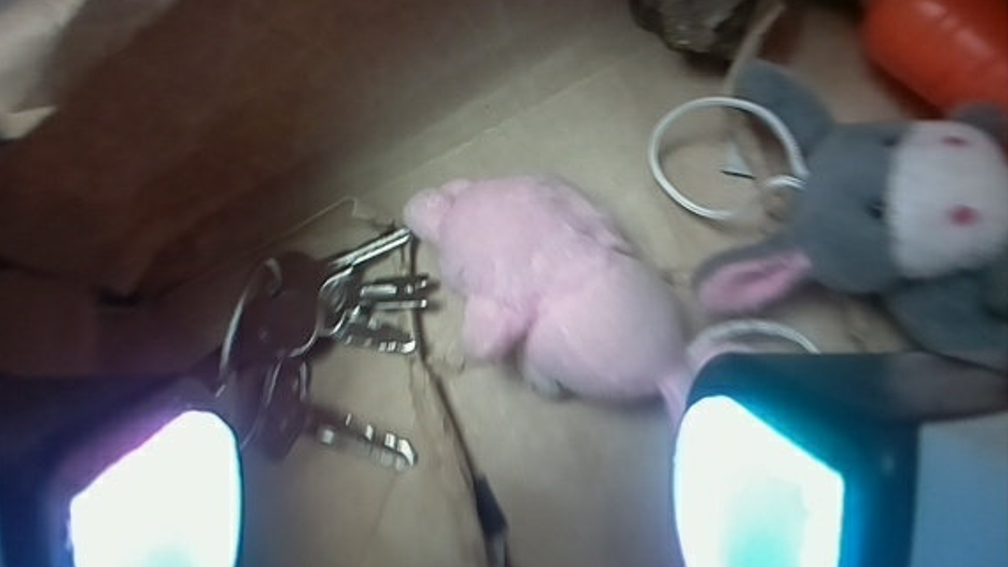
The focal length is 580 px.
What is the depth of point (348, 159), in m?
0.191
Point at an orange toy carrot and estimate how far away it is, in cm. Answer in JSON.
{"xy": [950, 34], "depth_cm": 11.8}
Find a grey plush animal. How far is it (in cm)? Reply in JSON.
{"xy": [906, 211], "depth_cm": 10.4}
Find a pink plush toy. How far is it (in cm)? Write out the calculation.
Pixel: (553, 290)
Edges: (502, 178), (608, 401)
Span in pixels = √((608 − 502)² + (401 − 178)²) = 247 px
Actual span ≈ 5.6 cm
Distance = focal length × actual span / span in pixels = 580 × 5.6 / 247 = 13.1 cm
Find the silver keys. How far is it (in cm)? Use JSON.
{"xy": [323, 327], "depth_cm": 17.1}
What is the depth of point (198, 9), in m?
0.142
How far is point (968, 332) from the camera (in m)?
0.107
